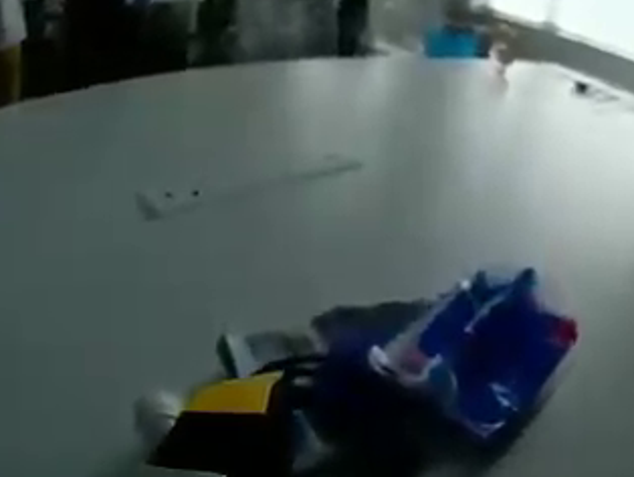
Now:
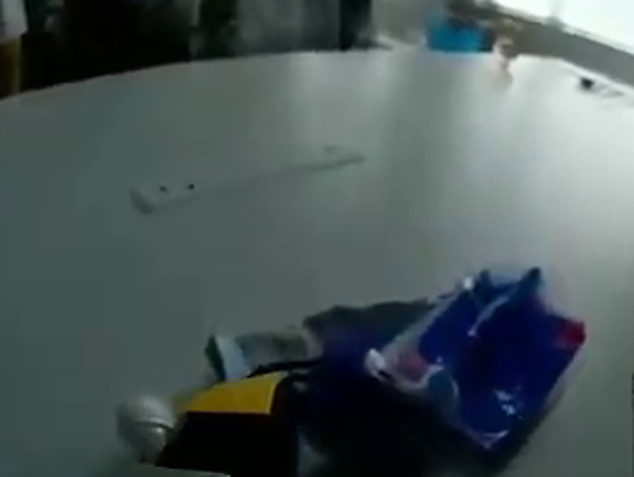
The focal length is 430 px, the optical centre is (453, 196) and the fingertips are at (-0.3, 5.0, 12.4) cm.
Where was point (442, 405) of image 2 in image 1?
[441, 398]
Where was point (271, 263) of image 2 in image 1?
[276, 267]
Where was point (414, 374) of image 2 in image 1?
[416, 369]
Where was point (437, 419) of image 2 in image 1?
[437, 411]
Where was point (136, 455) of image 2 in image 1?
[145, 452]
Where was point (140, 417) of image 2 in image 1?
[158, 410]
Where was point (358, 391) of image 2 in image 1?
[363, 385]
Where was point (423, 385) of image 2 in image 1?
[423, 378]
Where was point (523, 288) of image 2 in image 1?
[518, 287]
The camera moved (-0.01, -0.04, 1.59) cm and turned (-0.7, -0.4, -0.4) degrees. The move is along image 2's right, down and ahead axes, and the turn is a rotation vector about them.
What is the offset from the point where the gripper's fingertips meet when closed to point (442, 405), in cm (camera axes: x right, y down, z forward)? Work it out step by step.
Match in image 1: (441, 398)
Lens distortion: too large to triangulate
Depth ≈ 22.5 cm
Right of the camera ≈ -0.7 cm
Down from the camera ≈ 11.9 cm
From the fingertips = (right, down, depth) - fingertips = (-0.7, 11.9, 22.5) - (-0.3, 5.0, 12.4) = (-0.4, 6.9, 10.1) cm
If I closed now, would that point be between the fingertips? no
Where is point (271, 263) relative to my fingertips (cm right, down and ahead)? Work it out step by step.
Match in image 1: (276, 267)
Lens distortion: too large to triangulate
Depth ≈ 34.2 cm
Right of the camera ≈ -15.6 cm
Down from the camera ≈ 5.7 cm
From the fingertips = (right, down, depth) - fingertips = (-15.6, 5.7, 34.2) - (-0.3, 5.0, 12.4) = (-15.3, 0.7, 21.8) cm
If I closed now, would that point be between the fingertips? no
